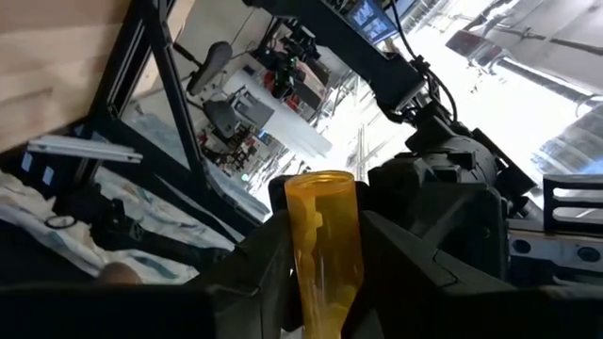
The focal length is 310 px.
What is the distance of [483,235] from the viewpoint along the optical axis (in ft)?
0.469

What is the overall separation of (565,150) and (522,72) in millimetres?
1258

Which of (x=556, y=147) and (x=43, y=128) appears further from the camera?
(x=556, y=147)

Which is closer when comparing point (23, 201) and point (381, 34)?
point (23, 201)

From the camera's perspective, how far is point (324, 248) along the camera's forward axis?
100mm

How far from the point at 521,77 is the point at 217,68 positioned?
291.2cm

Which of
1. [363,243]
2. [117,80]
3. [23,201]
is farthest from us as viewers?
[23,201]

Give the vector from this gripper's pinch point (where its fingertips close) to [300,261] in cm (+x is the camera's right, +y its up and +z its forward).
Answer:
(-1.1, -1.1, -0.8)

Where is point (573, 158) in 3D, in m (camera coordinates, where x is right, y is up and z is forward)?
(1.858, 0.092, 2.079)

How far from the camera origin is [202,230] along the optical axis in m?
3.012

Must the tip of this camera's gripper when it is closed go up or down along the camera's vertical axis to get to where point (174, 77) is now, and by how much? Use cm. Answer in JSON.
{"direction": "up", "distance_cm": 16.3}

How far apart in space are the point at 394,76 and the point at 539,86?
3184 mm

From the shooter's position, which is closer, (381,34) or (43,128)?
(43,128)

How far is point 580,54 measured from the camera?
2.560 metres

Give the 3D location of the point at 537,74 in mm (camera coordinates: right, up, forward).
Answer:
(2211, 918, 2852)

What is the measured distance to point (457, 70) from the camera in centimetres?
391.0

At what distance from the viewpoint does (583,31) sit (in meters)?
2.671

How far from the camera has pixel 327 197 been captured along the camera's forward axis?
0.323 feet

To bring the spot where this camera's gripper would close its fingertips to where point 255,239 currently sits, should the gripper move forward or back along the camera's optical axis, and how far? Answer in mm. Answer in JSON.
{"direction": "back", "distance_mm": 30}

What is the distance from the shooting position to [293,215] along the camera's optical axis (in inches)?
3.97

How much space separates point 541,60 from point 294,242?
376.7cm

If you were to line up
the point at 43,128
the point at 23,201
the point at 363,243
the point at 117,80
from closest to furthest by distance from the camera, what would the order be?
1. the point at 363,243
2. the point at 43,128
3. the point at 117,80
4. the point at 23,201

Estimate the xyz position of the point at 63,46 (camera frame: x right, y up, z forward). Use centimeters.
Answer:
(-28.9, 15.1, 36.4)

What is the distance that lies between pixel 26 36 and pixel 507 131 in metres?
3.327

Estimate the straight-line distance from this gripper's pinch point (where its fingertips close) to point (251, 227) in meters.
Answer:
0.489

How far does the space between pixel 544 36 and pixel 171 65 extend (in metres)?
3.847

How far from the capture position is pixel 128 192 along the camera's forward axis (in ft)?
8.961
